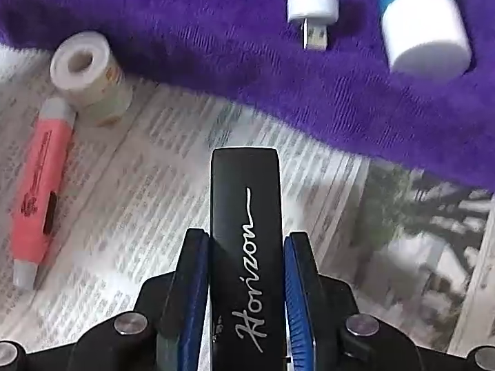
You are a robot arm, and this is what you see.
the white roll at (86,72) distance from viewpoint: 16.5 centimetres
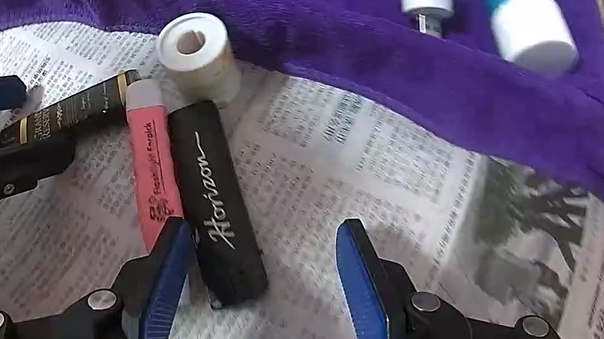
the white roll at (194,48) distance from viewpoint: 14.9 centimetres
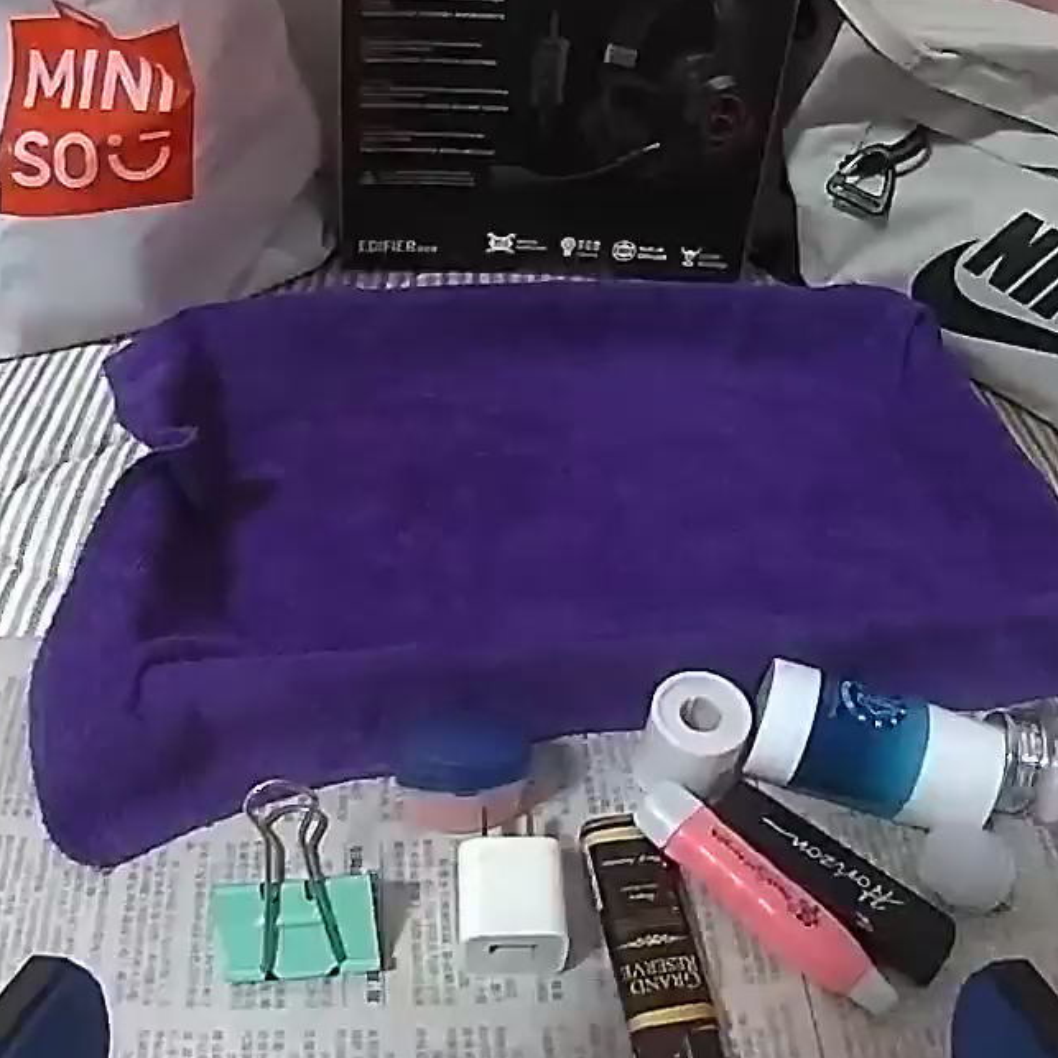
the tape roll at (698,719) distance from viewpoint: 28.8 centimetres
